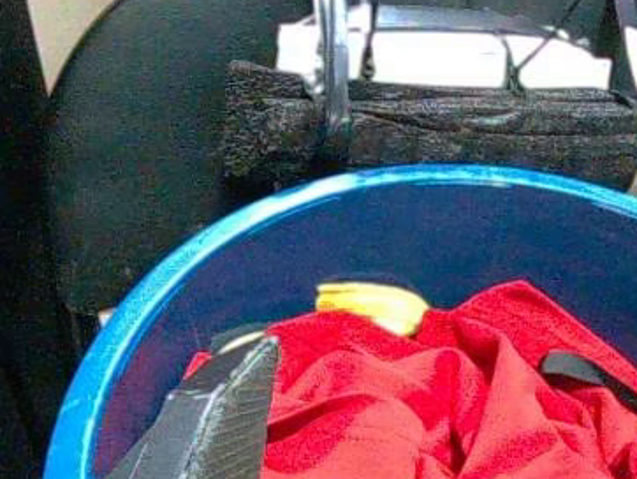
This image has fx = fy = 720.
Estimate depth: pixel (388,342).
34.4 centimeters.
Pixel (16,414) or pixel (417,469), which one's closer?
Pixel (417,469).
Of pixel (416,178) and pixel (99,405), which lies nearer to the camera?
Pixel (99,405).
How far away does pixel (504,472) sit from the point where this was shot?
25.9 centimeters.
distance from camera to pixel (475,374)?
31.5 centimeters.
